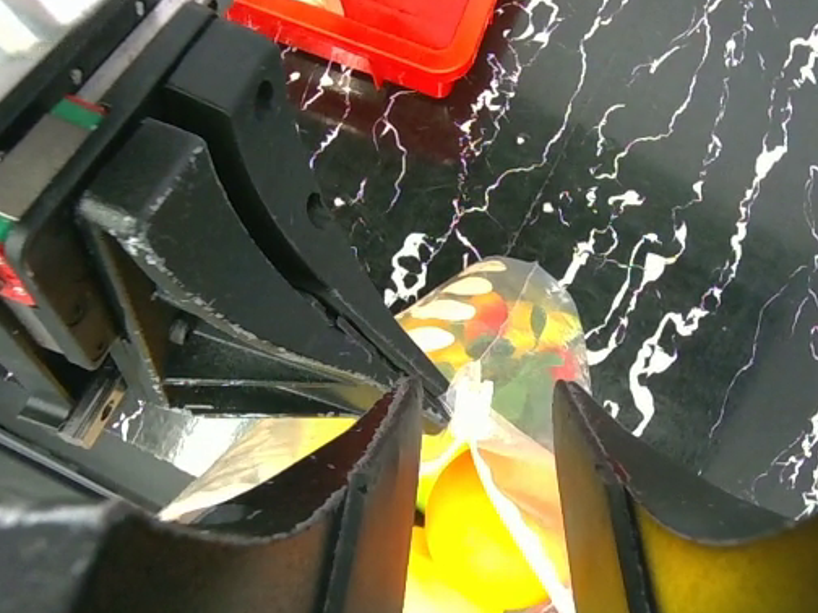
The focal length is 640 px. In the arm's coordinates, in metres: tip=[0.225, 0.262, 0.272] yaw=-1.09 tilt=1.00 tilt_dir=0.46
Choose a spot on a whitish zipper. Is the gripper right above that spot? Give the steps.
Whitish zipper: pixel (512, 513)
Spot straight below the gripper: (481, 394)
Offset right in the picture: about 0.007 m
Offset up in the picture: about -0.032 m
Picture right, in the arm's axes = (cos(yaw), sin(yaw)) = (cos(-1.09), sin(-1.09)) = (0.462, -0.887)
Picture up, in the arm's axes = (-sin(yaw), cos(yaw)) = (0.887, 0.462)
Move = offset right * picture right + offset up * picture up = 0.007 * (0.462, -0.887) + (-0.032) * (0.887, 0.462) = (-0.025, -0.021) m
Goal = tip + move = (0.225, 0.262) + (-0.025, -0.021) = (0.200, 0.241) m
Distance to move = sqrt((-0.025)^2 + (-0.021)^2) = 0.033 m
Lined up (within 0.02 m)? 0.033 >= 0.02, so no
